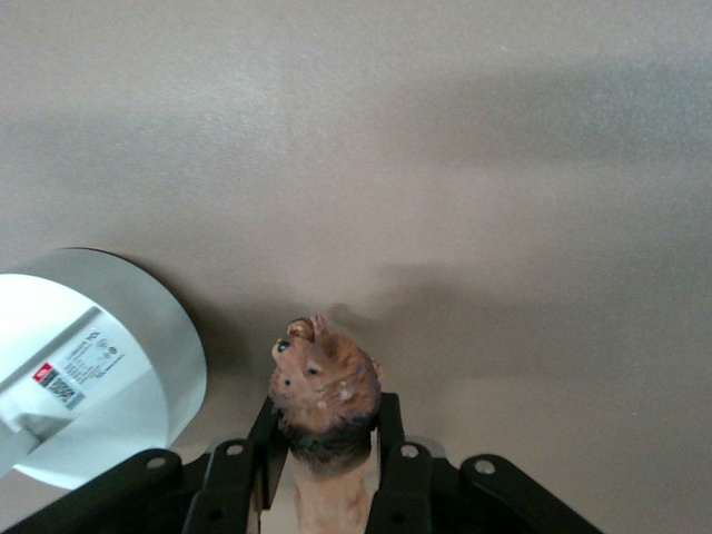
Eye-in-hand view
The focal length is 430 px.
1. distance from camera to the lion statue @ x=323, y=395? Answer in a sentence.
The lion statue @ x=323, y=395 sits about 11.9 cm away.
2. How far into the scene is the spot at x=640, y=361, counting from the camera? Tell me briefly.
18.9 cm from the camera.
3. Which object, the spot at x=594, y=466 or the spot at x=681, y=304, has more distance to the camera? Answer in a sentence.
The spot at x=594, y=466 is more distant.
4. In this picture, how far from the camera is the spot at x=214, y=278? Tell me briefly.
Estimated at 20.4 cm.
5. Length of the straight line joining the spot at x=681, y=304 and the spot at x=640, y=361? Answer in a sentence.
The distance is about 3.0 cm.
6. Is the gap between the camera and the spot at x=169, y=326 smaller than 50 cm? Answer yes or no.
Yes
